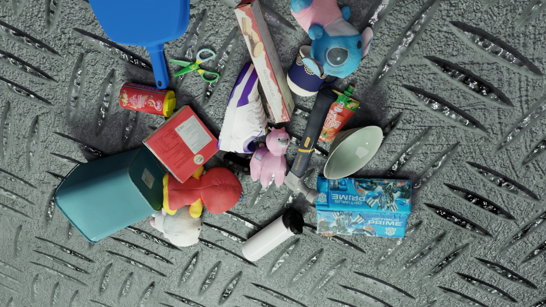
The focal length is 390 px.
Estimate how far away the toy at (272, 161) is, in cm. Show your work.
Endpoints: (272, 127), (265, 187)
Real span ≈ 15.3 cm
Span in the image = √((272 − 265)² + (187 − 127)²) = 60 px
Distance from the camera = focal length × real span / span in the image = 390 × 15.3 / 60 = 99.5 cm
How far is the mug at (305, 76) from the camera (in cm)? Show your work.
Endpoints: (300, 46), (334, 83)
Real span ≈ 11.1 cm
Span in the image = √((334 − 300)² + (83 − 46)²) = 50 px
Distance from the camera = focal length × real span / span in the image = 390 × 11.1 / 50 = 86.6 cm
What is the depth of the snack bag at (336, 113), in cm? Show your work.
Endpoints: (347, 87), (332, 139)
Real span ≈ 13.0 cm
Span in the image = √((347 − 332)² + (139 − 87)²) = 54 px
Distance from the camera = focal length × real span / span in the image = 390 × 13.0 / 54 = 93.9 cm
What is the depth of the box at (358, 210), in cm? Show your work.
Endpoints: (315, 205), (411, 209)
Real span ≈ 25.5 cm
Span in the image = √((411 − 315)² + (209 − 205)²) = 96 px
Distance from the camera = focal length × real span / span in the image = 390 × 25.5 / 96 = 103.6 cm
